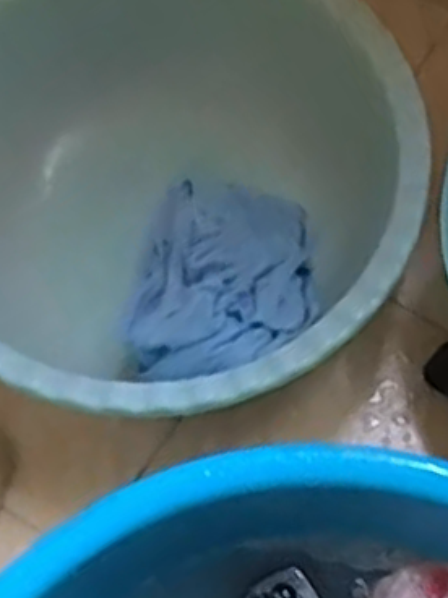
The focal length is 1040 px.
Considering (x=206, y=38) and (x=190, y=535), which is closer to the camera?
(x=190, y=535)

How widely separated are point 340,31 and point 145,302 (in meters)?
0.245

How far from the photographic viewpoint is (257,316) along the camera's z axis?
751 millimetres

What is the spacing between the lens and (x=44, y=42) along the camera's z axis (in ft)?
2.703

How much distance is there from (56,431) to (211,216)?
0.667 ft

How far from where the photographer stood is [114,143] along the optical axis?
849mm

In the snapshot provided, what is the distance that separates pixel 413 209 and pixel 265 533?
0.239 m

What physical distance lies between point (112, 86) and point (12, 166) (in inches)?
3.91

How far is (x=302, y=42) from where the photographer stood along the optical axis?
2.672 feet

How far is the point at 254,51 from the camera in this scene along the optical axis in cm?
82.8

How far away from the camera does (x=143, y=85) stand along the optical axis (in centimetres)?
84.1

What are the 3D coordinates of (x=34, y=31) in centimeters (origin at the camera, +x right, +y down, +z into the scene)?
(-14.0, -19.7, 82.1)

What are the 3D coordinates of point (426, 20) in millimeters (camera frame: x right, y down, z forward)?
(177, -241, 940)

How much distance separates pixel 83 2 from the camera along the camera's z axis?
0.820 m

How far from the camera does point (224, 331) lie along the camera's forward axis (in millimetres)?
738

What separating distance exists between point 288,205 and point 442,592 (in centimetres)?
34.9

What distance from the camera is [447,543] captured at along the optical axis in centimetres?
63.8

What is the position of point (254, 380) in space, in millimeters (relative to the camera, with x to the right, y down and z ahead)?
(20, 53, 674)

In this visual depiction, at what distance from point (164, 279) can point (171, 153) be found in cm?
12.7
